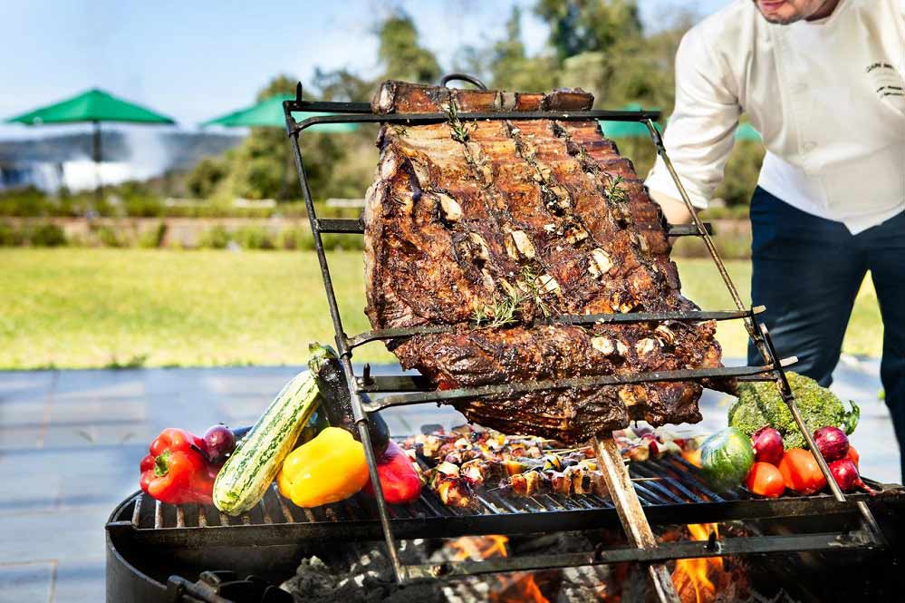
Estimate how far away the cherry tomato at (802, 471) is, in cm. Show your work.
Edges: (789, 448), (812, 494)
Real size ≈ 16.9 cm
Size in the image = √((812 - 789)² + (494 - 448)²) = 51 px
Focal length ≈ 910 px
Distance = focal length · real size / size in the image = 910 · 16.9 / 51 = 301.5 cm
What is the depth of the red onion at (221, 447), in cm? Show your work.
Edges: (219, 423), (219, 465)
Real size ≈ 13.0 cm
Size in the image = 465 - 423 = 42 px
Distance = focal length · real size / size in the image = 910 · 13.0 / 42 = 281.7 cm
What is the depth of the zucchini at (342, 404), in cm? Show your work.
Edges: (308, 347), (384, 453)
Real size ≈ 40.7 cm
Size in the image = √((384 - 308)² + (453 - 347)²) = 130 px
Distance = focal length · real size / size in the image = 910 · 40.7 / 130 = 284.9 cm
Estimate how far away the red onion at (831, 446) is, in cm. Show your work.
Edges: (823, 427), (841, 459)
Real size ≈ 12.6 cm
Size in the image = √((841 - 823)² + (459 - 427)²) = 37 px
Distance = focal length · real size / size in the image = 910 · 12.6 / 37 = 309.9 cm
